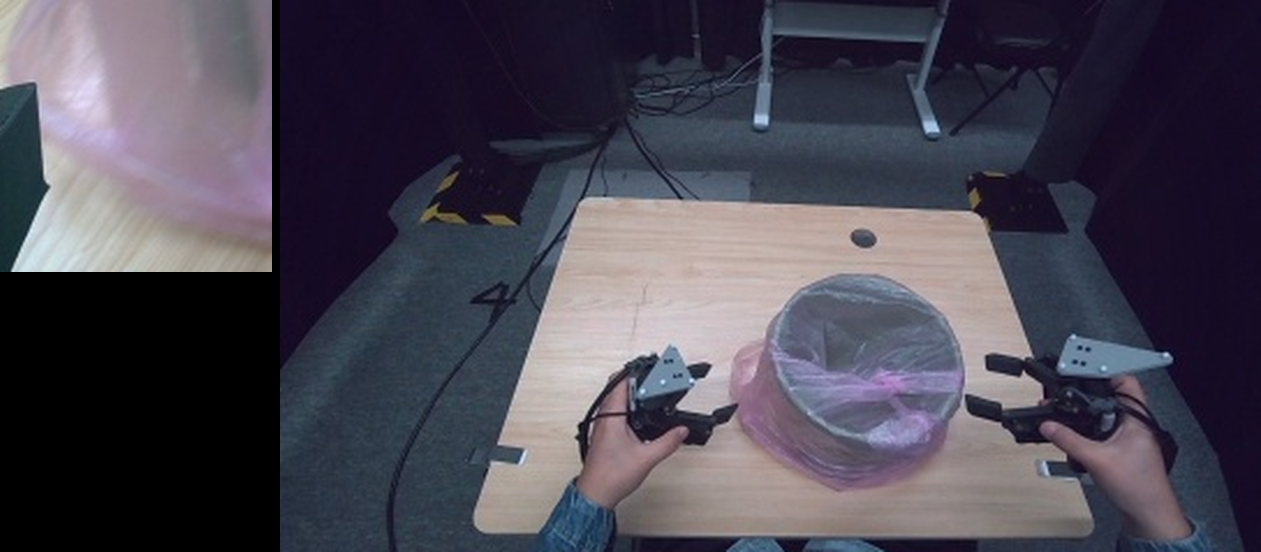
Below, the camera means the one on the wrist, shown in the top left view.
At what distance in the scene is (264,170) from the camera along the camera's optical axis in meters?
0.19

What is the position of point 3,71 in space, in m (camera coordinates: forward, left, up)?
(0.233, 0.062, 0.030)

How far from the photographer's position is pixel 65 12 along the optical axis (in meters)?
0.26

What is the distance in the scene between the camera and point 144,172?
19.8cm

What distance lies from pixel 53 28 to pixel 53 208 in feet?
0.33

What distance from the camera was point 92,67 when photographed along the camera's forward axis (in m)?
0.23

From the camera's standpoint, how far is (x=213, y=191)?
7.50 inches

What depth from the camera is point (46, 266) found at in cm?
17.8

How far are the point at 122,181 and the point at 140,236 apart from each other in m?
0.02

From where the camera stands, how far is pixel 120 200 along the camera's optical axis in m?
0.19

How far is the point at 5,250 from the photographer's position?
0.09 metres

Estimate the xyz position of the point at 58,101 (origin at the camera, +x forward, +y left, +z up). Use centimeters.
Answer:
(22.1, 3.4, 1.5)

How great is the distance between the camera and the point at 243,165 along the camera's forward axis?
0.19 m

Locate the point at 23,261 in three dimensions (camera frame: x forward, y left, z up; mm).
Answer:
(179, 39, -44)
